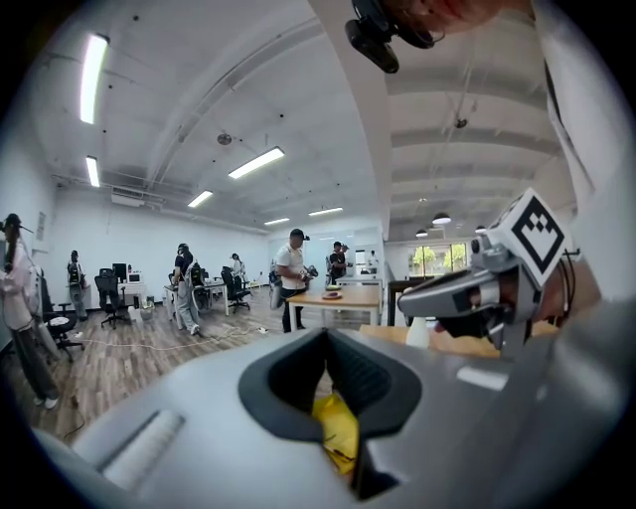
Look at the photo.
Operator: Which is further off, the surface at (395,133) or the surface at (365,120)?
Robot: The surface at (395,133).
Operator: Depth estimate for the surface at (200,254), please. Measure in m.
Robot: 4.08 m.
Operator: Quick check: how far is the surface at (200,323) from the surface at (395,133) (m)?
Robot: 5.34 m.
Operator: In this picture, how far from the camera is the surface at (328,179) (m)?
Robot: 4.10 m.
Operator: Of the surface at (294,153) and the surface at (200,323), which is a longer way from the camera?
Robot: The surface at (294,153).
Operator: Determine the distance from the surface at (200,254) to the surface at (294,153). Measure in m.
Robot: 4.19 m.
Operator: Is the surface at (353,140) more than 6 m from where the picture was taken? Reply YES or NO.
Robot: NO.
